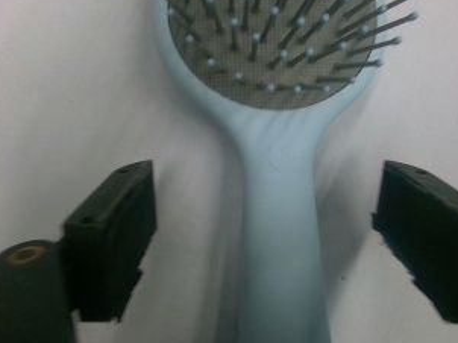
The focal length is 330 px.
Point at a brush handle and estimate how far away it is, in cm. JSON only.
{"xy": [284, 311], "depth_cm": 8.5}
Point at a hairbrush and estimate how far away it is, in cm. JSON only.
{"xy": [272, 43], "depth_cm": 9.3}
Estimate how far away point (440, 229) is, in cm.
6.8
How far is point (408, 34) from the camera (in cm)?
12.0
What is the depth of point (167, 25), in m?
0.095
